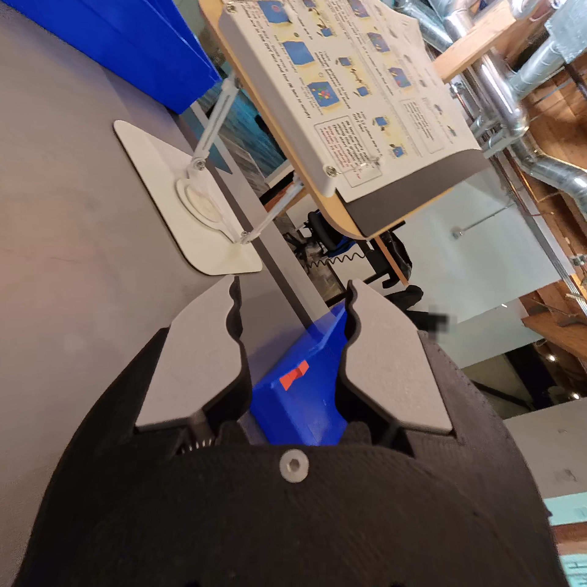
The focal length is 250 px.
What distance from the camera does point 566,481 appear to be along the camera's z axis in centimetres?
450.7

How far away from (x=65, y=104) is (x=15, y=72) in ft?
0.11

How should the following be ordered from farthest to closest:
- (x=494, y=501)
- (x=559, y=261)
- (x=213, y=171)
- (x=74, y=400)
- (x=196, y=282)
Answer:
(x=559, y=261) → (x=213, y=171) → (x=196, y=282) → (x=74, y=400) → (x=494, y=501)

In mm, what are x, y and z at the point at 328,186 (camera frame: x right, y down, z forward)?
(35, -109, 250)

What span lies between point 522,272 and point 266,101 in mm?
5094

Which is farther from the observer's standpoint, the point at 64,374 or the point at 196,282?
the point at 196,282

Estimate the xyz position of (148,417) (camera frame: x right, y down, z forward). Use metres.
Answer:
(-0.037, 0.031, 0.062)

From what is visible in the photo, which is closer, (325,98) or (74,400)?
(74,400)

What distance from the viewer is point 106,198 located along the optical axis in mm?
230

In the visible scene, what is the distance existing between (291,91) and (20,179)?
259 mm

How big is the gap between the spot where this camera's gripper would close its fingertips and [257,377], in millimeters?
167

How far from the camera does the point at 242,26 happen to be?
241 millimetres

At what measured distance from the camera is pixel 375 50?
1.104 ft

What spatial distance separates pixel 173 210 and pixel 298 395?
0.28 metres

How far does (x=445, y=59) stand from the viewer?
2090mm

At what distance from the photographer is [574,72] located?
194.2cm

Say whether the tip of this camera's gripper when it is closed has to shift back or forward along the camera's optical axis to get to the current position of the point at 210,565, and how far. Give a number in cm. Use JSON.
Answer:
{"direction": "back", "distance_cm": 10.6}

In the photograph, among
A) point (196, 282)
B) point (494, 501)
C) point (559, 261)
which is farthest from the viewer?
point (559, 261)

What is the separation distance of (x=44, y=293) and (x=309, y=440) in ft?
0.70

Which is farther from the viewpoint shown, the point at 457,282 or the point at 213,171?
the point at 457,282

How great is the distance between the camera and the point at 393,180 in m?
0.30

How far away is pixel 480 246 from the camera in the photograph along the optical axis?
394.1cm

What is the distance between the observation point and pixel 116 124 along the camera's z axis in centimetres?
29.2

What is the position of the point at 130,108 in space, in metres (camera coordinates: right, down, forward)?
(-0.228, -0.258, 0.344)

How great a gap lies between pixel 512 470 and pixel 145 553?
0.239ft

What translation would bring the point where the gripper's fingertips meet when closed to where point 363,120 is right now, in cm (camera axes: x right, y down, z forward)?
(8.4, -20.4, 15.5)

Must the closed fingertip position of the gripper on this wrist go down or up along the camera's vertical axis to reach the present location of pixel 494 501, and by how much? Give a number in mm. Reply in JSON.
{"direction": "down", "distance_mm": 49}
